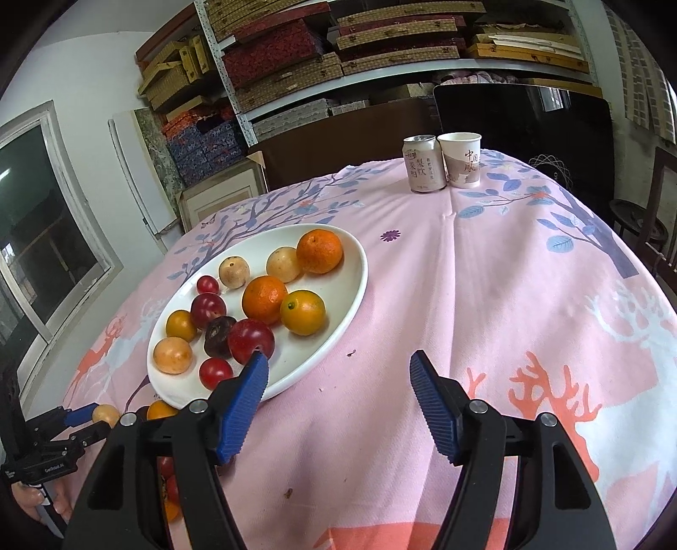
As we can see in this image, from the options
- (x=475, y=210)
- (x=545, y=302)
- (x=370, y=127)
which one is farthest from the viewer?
(x=370, y=127)

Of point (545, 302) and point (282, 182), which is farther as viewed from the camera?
point (282, 182)

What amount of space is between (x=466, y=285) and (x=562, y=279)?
0.095m

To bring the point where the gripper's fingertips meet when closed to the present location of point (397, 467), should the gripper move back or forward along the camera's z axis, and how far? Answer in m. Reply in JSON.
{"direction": "back", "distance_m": 0.018}

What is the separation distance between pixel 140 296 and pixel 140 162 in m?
1.261

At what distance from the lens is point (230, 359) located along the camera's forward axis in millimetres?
219

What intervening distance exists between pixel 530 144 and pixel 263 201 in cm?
109.8

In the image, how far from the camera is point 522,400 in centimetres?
11.9

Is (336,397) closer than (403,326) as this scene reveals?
Yes

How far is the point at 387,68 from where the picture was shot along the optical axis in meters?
0.820

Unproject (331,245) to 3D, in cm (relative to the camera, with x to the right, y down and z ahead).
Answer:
(-0.8, -4.3, 25.6)

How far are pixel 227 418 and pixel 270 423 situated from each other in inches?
4.26

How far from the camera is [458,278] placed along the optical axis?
21.7 centimetres

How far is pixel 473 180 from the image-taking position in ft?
1.160

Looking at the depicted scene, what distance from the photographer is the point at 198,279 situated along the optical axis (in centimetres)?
32.0

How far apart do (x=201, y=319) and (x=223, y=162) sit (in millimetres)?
1403

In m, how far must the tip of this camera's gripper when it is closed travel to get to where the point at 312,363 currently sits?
0.037

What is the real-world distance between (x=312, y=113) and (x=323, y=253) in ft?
3.717

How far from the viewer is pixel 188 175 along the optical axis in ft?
4.456

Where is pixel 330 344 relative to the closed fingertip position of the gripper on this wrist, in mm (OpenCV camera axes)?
(-8, 0, 36)

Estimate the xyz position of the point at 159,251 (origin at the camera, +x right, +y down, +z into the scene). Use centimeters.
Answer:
(-107.9, -21.7, 127.4)

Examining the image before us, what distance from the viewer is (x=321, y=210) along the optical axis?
0.447 meters

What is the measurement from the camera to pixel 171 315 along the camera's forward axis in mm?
242

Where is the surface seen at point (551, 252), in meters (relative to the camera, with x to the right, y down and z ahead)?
(0.205, -0.035, 0.189)

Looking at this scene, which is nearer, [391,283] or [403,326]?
[403,326]

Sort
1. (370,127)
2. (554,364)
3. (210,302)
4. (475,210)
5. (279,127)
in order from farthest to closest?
(279,127)
(370,127)
(475,210)
(210,302)
(554,364)

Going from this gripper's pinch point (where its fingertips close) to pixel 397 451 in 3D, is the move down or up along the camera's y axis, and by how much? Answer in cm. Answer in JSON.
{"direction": "down", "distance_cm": 5.2}
